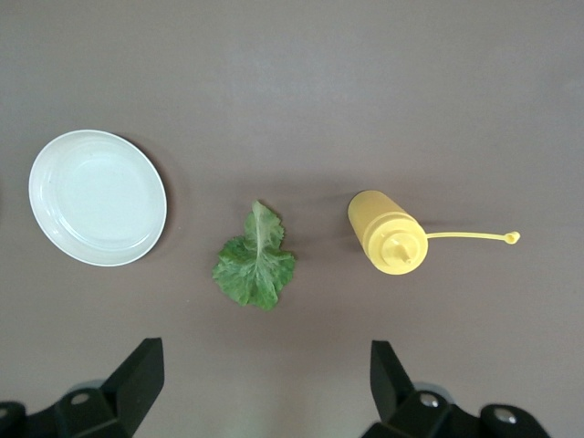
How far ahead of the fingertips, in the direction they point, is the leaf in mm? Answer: 363 millimetres.
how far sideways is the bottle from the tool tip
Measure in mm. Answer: Right 112 millimetres.
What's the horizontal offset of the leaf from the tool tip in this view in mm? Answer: Left 49 millimetres.
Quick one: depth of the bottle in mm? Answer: 357 millimetres.
